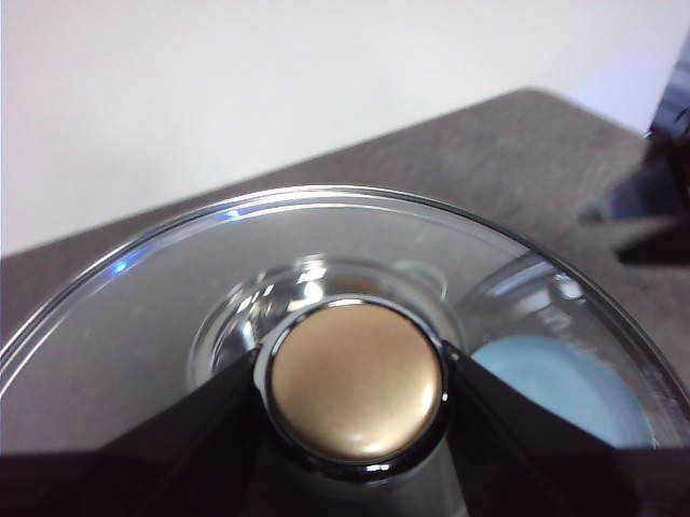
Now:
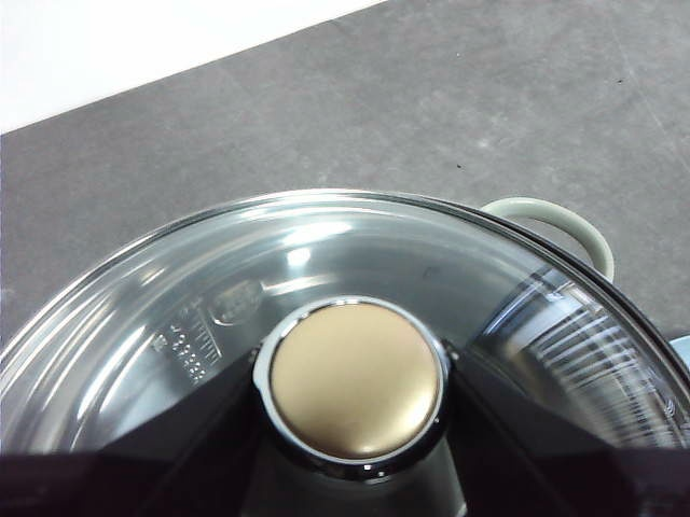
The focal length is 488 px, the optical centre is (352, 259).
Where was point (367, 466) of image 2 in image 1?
moved
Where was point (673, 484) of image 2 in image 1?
on the gripper
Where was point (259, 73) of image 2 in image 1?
[284, 185]
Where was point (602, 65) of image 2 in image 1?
[500, 186]
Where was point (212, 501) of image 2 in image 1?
on the gripper
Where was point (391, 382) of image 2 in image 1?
moved
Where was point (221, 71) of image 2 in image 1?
[260, 183]
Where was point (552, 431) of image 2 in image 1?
on the gripper
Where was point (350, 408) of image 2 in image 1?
moved
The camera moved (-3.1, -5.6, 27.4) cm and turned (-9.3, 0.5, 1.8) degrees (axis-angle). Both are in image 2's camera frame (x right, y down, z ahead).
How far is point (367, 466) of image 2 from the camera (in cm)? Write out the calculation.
In image 1: it moved, so can't triangulate
Depth: about 9.0 cm
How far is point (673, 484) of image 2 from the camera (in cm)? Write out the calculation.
In image 1: it moves with the camera, so can't triangulate
Depth: about 5.3 cm
